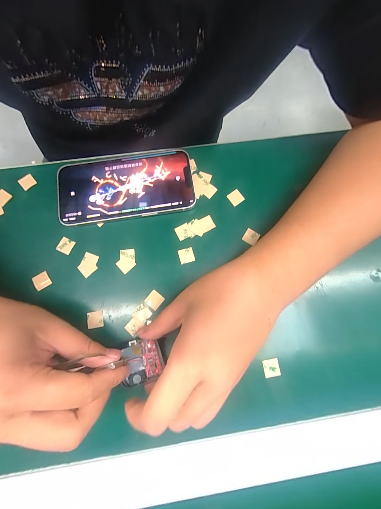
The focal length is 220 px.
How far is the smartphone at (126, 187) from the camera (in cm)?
23.7
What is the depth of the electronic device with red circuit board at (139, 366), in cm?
20.1
